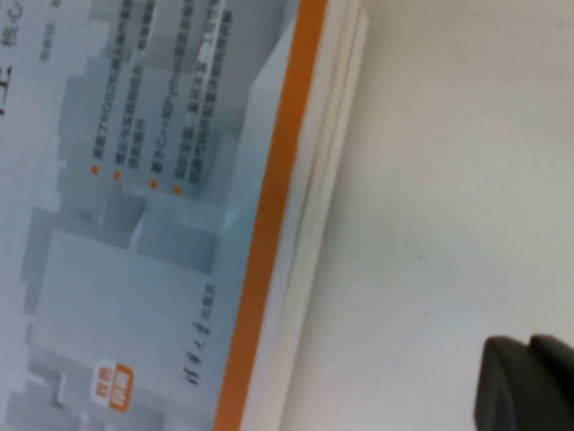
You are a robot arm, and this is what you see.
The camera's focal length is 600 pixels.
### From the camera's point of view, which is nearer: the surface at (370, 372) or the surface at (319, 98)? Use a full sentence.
The nearer to the camera, of the surface at (370, 372) and the surface at (319, 98), is the surface at (319, 98).

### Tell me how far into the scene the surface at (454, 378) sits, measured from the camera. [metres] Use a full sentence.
The camera's distance to the surface at (454, 378) comes out to 0.215 m.

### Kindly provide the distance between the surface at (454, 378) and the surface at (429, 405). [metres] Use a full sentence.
A straight line from the surface at (454, 378) to the surface at (429, 405) would be 0.014 m long.

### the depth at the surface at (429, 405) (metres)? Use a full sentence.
The camera sees the surface at (429, 405) at a depth of 0.217 m.

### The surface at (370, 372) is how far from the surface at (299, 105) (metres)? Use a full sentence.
The segment joining the surface at (299, 105) and the surface at (370, 372) has a length of 0.106 m.

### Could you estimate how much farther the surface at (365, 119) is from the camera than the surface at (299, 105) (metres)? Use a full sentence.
Measured from the camera, the surface at (365, 119) sits behind the surface at (299, 105) by 0.057 m.

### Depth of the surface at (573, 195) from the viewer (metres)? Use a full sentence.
The z-distance from the camera to the surface at (573, 195) is 0.209 m.

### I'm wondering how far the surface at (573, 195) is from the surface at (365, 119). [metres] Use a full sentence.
Measured point to point, the surface at (365, 119) and the surface at (573, 195) are 0.079 m apart.

